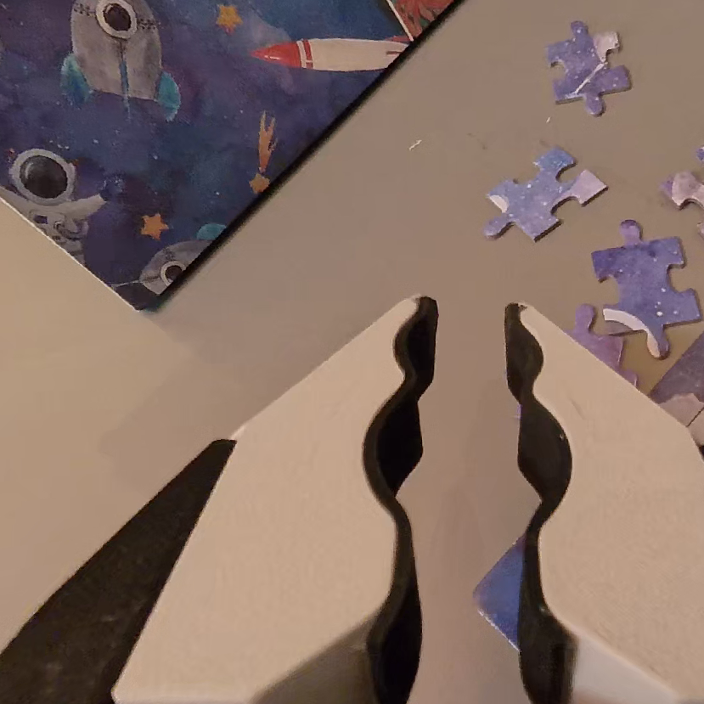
Query: Which of point (222, 564) and point (133, 422) is the camera farther from?
Options: point (133, 422) | point (222, 564)
Result: point (133, 422)
Query: how much further back is point (302, 18) compared to point (132, 528)
Options: 339 mm | 173 mm
Result: 173 mm
Query: What distance is point (291, 63) from the camera at?
Options: 124 mm | 262 mm
Result: 262 mm
Query: For this image, determine the depth of point (130, 139).
Options: 404 mm | 244 mm
Result: 244 mm
